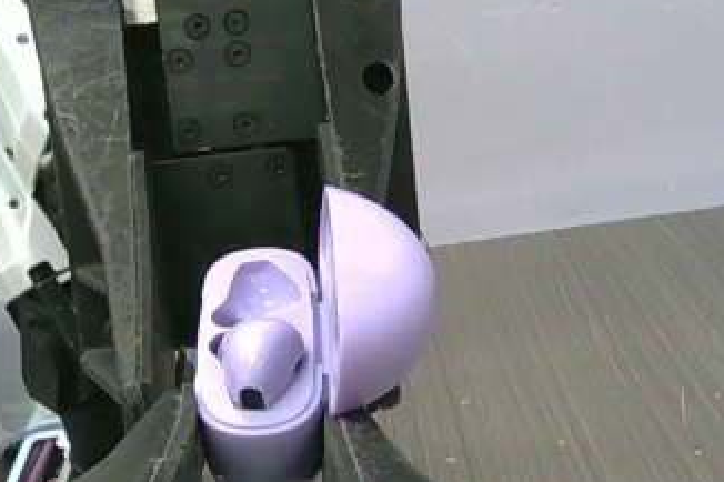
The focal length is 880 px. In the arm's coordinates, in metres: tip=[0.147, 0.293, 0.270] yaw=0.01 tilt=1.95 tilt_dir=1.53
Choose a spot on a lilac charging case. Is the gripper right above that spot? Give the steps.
Lilac charging case: pixel (298, 347)
Where the gripper would land: (262, 412)
Error right in the picture ~ 0.007 m
Error up in the picture ~ -0.003 m
Picture right, in the arm's axes = (cos(yaw), sin(yaw)) = (cos(0.01), sin(0.01)) = (1.000, 0.010)
Picture up, in the arm's axes = (-sin(yaw), cos(yaw)) = (-0.010, 1.000)
Move = error right * picture right + error up * picture up = 0.007 * (1.000, 0.010) + (-0.003) * (-0.010, 1.000) = (0.007, -0.003) m
Target = tip + move = (0.147, 0.293) + (0.007, -0.003) = (0.154, 0.290) m
Distance to move = sqrt(0.007**2 + (-0.003)**2) = 0.008 m
Lined up (within 0.02 m)? 0.008 < 0.02, so yes
